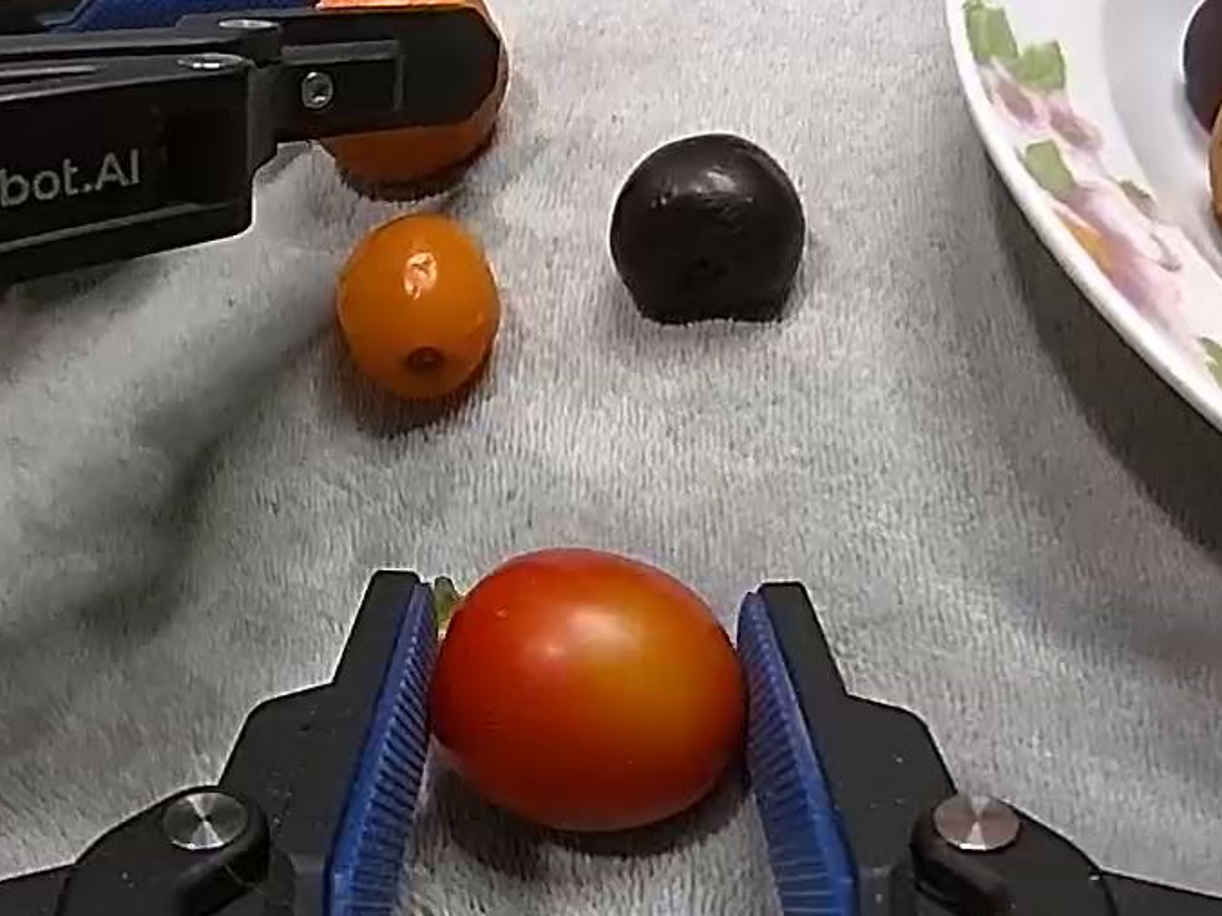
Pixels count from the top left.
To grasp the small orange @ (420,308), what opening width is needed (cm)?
2.3 centimetres
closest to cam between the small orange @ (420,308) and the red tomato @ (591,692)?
the red tomato
